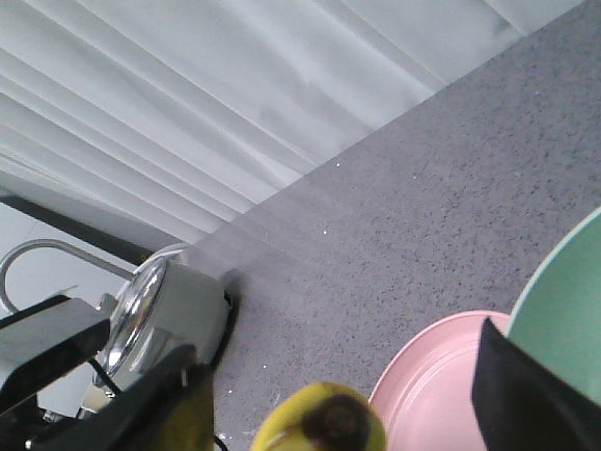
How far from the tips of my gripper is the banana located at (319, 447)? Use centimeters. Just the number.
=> 1.9
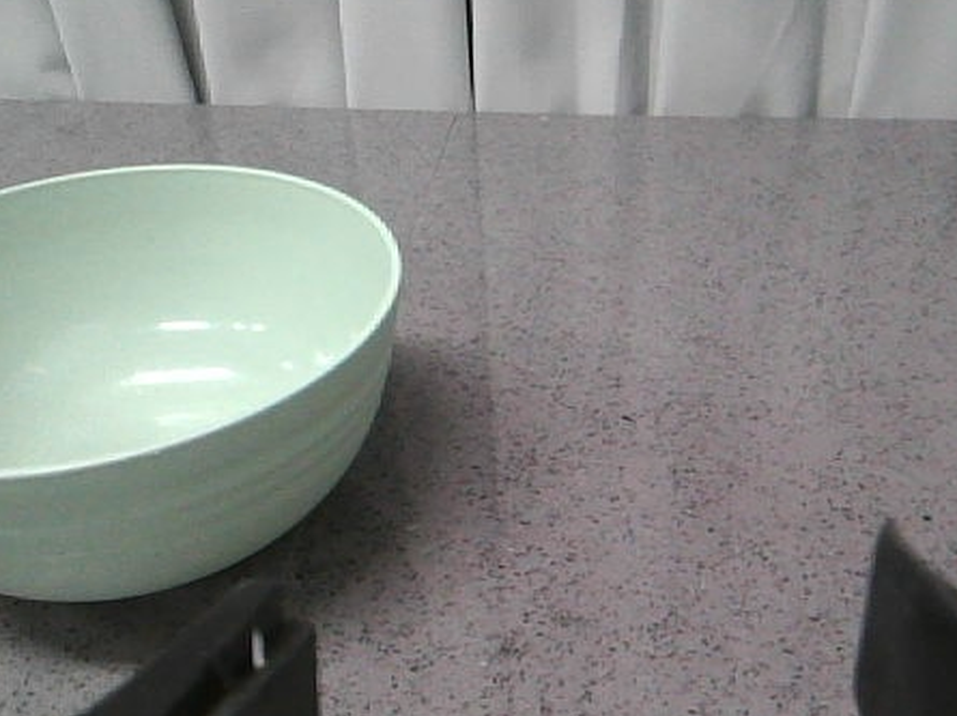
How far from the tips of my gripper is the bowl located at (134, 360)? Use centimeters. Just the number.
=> 37.8
